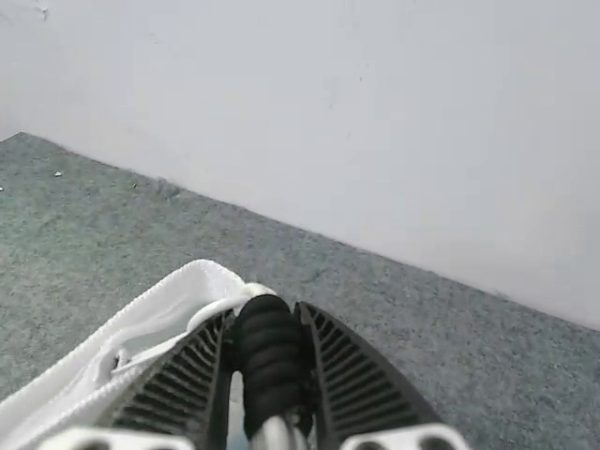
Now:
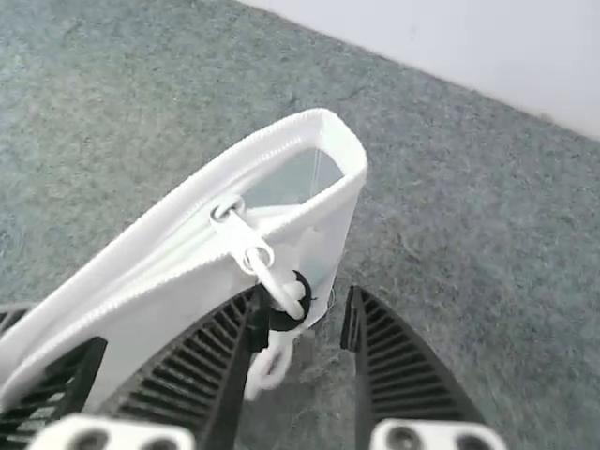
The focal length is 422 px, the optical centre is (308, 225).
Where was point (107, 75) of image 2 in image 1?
[75, 262]
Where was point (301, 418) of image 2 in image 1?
out of view
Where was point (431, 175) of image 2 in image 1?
[399, 356]
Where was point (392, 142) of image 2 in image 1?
[356, 321]
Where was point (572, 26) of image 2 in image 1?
[505, 214]
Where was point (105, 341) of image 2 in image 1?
out of view
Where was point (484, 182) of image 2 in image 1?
[453, 361]
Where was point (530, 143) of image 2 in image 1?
[491, 321]
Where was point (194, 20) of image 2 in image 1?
[169, 213]
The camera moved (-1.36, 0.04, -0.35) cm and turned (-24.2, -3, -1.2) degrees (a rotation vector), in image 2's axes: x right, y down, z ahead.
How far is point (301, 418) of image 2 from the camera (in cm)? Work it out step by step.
Same point in image 1: out of view, so can't triangulate
Depth by eye ≈ 28.9 cm
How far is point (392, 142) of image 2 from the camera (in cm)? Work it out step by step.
Same point in image 1: (356, 321)
Lens distortion: small
With the camera's turn undone = (356, 321) rotated by (24.2, 3, 1.2) degrees = (378, 141)
Parallax in x = 378 - 392 = -14 px
Pixels from centre = 378 - 308 = 70 px
Depth = (focal length * move right - pixels from centre * move ahead) / parallax = (422 * (-1.36) - 70 * (-0.35)) / (-14) = (-573.92 - (-24.5)) / (-14) = -549.42 / (-14) = 39.2 cm
